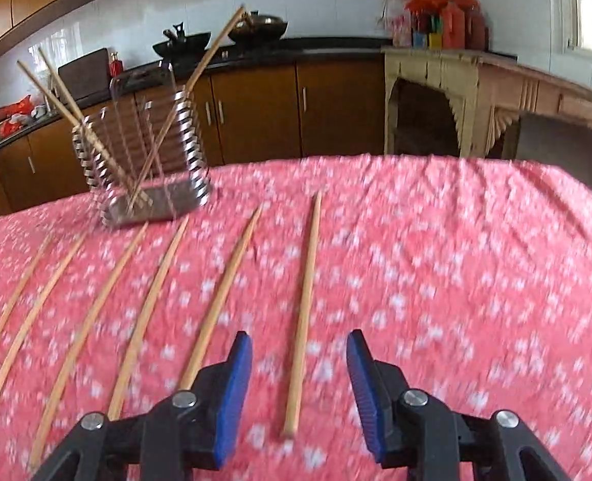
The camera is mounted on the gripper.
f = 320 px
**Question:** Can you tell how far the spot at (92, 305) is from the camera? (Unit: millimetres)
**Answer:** 221 millimetres

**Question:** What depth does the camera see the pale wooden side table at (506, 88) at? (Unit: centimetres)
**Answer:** 56.0 centimetres

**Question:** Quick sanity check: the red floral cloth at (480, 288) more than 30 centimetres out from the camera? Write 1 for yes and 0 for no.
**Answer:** 0

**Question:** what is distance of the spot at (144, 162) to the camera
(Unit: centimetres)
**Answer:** 30.4 centimetres

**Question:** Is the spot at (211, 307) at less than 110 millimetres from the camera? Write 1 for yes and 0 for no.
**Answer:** 0

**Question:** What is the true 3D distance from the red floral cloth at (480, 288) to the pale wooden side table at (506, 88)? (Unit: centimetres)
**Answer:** 64.1 centimetres

